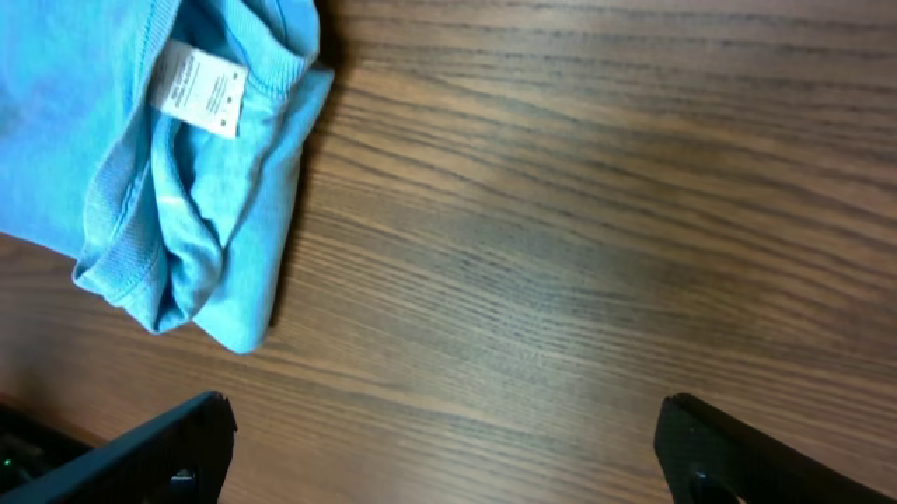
how much to move the arm left or right and up or down so it lines up with the white label
Give it in m. Round it.
=> 0.09m to the left and 0.06m up.
As the gripper's camera sees it, which way, up or down, to aim at the blue garment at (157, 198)?
=> Up.
How far apart sideways are the gripper tips and the blue garment, and in what direction in m? Round it.
=> 0.12m to the left.
how much further does the gripper need to advance to be level with the white label
Give it in m. Round it.
=> 0.11m.
